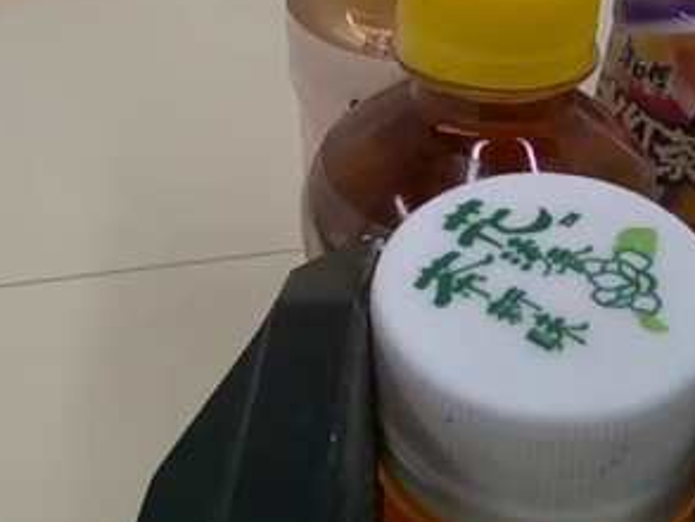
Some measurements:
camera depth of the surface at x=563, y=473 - 2.8 inches.
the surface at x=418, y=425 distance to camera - 3.0 inches.
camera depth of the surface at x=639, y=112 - 8.4 inches.
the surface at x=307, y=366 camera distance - 2.9 inches.
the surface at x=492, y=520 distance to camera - 3.1 inches.
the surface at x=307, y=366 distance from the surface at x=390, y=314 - 0.4 inches.
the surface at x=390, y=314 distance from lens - 3.1 inches.
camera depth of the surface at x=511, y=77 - 4.8 inches.
